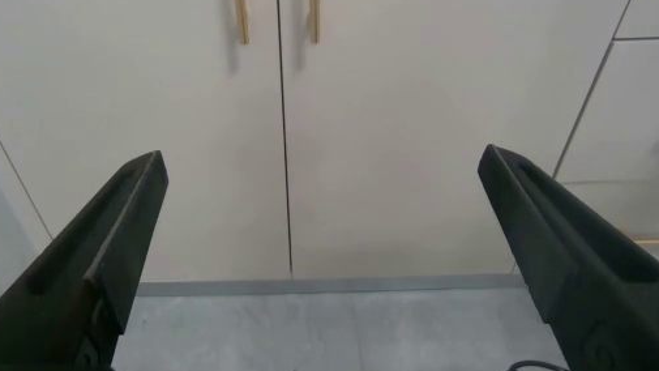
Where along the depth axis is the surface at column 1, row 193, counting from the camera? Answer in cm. The depth is 60.5 centimeters.
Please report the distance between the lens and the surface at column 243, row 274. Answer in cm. That's 77.6 centimeters.
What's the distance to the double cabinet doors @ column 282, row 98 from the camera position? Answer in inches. 22.3 inches from the camera.
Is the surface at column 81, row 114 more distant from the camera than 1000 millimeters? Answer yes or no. No.
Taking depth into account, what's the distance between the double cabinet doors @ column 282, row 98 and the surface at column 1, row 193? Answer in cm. About 46.4 centimeters.
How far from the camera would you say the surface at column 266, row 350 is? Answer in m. Roughly 0.788 meters.
